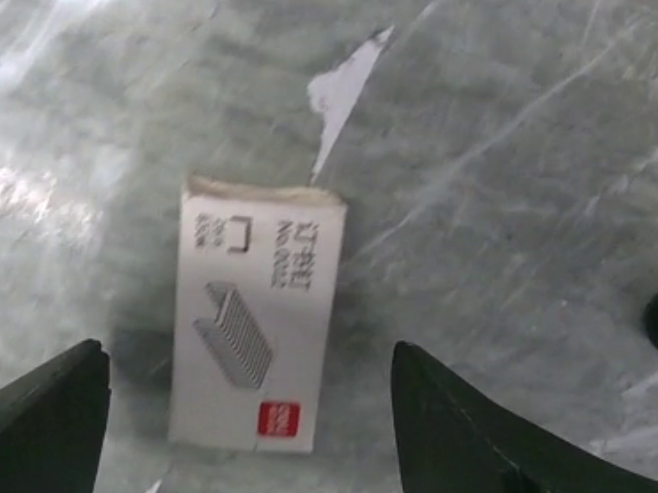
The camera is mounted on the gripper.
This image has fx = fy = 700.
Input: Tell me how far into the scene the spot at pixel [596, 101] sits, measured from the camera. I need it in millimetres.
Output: 144 millimetres, roughly.
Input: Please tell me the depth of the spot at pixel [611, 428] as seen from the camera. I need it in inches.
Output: I'd estimate 6.6 inches.
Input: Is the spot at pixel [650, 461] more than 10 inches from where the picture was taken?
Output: No.
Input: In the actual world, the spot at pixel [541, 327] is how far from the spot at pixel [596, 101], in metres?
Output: Just about 0.049 metres.
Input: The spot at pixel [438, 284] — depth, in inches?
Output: Somewhere near 6.1 inches.
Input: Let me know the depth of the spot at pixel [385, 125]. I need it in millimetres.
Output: 142 millimetres or so.
